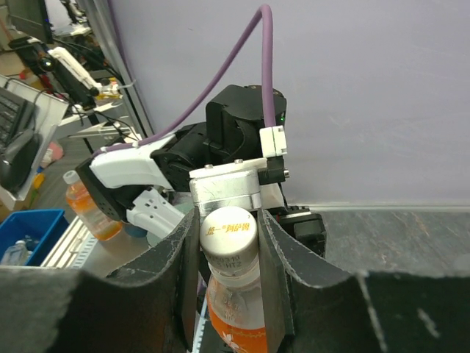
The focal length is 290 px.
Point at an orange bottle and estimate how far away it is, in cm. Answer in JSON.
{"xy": [103, 228], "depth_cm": 73.7}
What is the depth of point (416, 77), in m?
0.541
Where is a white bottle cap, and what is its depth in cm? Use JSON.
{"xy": [229, 229], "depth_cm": 13.6}
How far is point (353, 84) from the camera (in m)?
0.571
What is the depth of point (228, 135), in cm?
25.4
